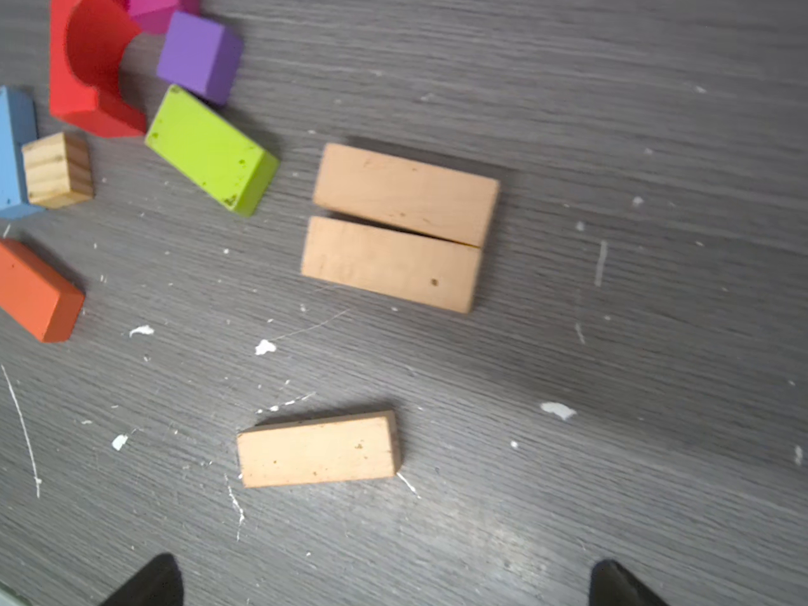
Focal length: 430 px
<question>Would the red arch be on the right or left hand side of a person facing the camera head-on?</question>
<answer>right</answer>
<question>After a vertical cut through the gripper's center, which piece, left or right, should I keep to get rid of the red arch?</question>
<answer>right</answer>
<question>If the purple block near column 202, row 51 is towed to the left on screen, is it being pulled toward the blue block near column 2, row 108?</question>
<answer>yes</answer>
